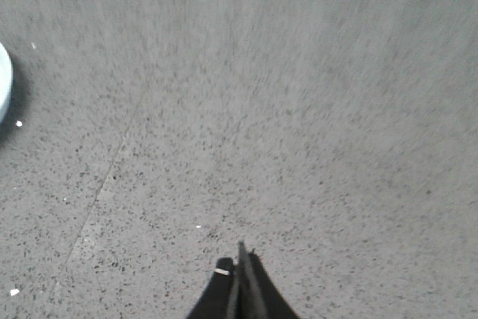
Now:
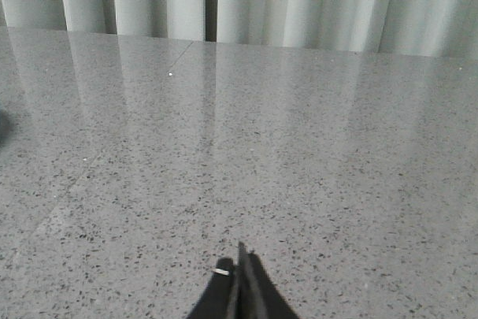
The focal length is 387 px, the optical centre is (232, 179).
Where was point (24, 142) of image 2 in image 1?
[43, 115]
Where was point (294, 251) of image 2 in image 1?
[308, 297]
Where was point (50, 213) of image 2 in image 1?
[82, 231]
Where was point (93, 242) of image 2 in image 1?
[124, 274]
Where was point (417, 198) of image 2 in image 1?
[437, 230]
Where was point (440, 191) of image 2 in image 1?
[462, 220]
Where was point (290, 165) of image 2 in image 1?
[318, 169]
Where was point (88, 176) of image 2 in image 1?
[114, 177]
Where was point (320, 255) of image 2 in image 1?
[332, 304]
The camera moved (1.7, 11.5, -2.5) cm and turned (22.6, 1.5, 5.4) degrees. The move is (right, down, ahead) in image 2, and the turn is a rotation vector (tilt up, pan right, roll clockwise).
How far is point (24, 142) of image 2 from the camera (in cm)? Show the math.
In image 1: (43, 115)
Lens distortion: small
Without the rotation = (43, 115) rotated by (-22.6, -1.5, -5.4) degrees = (28, 289)
Parallax in y = 289 − 142 = 147 px
Pixels from centre = 289 − 179 = 110 px
Depth = (focal length × move down − pixels from centre × move ahead) ÷ parallax = (387 × 11.5 − 110 × (-2.5)) ÷ 147 = (4450.5 − (-275)) ÷ 147 = 4725.5 ÷ 147 = 32.1 cm
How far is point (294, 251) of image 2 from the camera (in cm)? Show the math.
In image 1: (308, 297)
Lens distortion: small
Without the rotation = (308, 297) rotated by (-22.6, -1.5, -5.4) degrees = (335, 487)
Parallax in y = 487 − 251 = 236 px
Pixels from centre = 487 − 179 = 308 px
Depth = (focal length × move down − pixels from centre × move ahead) ÷ parallax = (387 × 11.5 − 308 × (-2.5)) ÷ 236 = (4450.5 − (-770)) ÷ 236 = 5220.5 ÷ 236 = 22.1 cm
